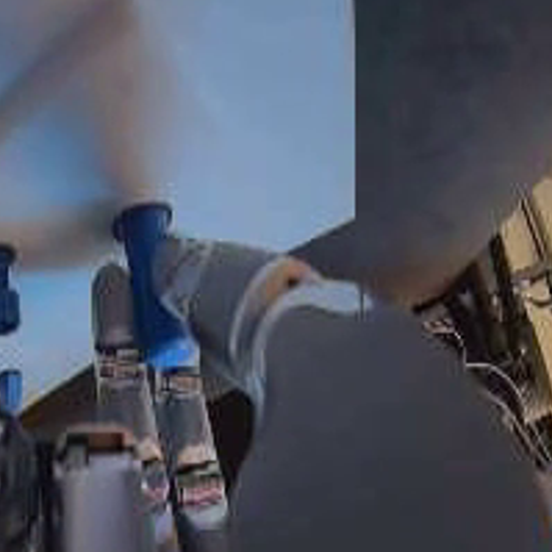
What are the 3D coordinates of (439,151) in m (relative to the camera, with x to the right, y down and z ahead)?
(0.091, -0.060, 0.201)

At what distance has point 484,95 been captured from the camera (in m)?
0.17

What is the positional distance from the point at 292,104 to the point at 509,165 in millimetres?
205

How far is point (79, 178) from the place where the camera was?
100mm

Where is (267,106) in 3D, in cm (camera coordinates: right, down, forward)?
(-0.2, -4.6, 12.3)

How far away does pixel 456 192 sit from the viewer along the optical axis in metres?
0.26

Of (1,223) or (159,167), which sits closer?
(1,223)

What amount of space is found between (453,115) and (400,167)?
0.125 feet

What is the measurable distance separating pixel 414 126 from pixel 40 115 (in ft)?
0.50

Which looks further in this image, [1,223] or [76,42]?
[1,223]

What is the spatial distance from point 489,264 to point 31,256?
65.5 cm

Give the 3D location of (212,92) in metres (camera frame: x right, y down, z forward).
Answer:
(-0.018, -0.044, 0.107)

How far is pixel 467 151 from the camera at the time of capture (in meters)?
0.21

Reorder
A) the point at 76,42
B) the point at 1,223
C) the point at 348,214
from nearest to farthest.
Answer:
the point at 76,42 < the point at 1,223 < the point at 348,214

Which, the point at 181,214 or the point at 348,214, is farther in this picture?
the point at 348,214

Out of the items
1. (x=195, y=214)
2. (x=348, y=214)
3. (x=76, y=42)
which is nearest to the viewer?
(x=76, y=42)

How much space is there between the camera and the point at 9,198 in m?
0.09

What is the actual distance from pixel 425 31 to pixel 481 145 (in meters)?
0.11

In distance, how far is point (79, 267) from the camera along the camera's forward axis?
0.13 m

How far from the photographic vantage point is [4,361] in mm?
160

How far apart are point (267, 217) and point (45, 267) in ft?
0.33

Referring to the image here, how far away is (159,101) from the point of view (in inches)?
3.89

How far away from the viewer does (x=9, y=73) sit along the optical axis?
0.07 meters
